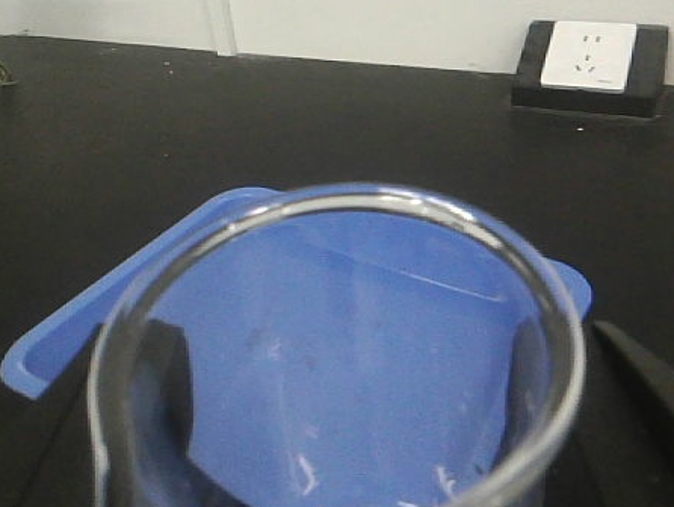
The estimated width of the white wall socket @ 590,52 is 0.085m.
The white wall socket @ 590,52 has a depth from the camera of 0.806m.
